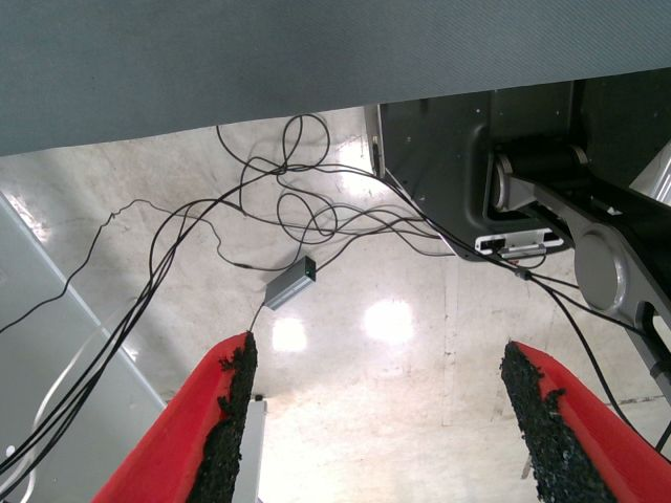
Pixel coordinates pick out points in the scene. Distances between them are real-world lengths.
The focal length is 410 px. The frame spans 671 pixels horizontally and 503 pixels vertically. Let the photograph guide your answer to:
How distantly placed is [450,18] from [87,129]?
17.1cm

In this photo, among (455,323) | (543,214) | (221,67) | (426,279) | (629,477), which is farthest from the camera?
(455,323)

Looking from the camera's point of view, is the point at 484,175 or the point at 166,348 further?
the point at 166,348

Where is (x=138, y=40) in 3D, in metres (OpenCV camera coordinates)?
(-0.084, -0.089, 0.166)

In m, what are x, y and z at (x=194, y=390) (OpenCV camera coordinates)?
(-0.027, 0.025, 0.074)

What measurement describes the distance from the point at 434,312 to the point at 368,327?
270 millimetres

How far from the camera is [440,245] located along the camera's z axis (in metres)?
1.394

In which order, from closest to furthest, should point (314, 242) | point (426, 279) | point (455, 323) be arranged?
point (314, 242) < point (426, 279) < point (455, 323)

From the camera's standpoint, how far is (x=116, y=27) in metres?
0.163

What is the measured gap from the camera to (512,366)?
0.306 feet

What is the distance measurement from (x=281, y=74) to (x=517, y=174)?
71.0 cm

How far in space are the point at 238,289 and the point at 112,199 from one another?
50.5 centimetres

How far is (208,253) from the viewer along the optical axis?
1.370m

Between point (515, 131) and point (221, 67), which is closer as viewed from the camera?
point (221, 67)

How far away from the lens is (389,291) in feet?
5.018

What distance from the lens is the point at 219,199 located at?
122.2cm

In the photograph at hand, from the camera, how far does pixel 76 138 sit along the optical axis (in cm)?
19.3

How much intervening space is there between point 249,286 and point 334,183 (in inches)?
20.60

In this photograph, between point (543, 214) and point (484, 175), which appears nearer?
point (543, 214)

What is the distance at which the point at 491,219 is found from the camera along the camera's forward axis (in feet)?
3.011

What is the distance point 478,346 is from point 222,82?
177.5 centimetres

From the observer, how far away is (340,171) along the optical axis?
118.8 centimetres

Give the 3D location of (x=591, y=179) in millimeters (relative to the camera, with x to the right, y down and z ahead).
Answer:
(446, -136, 723)
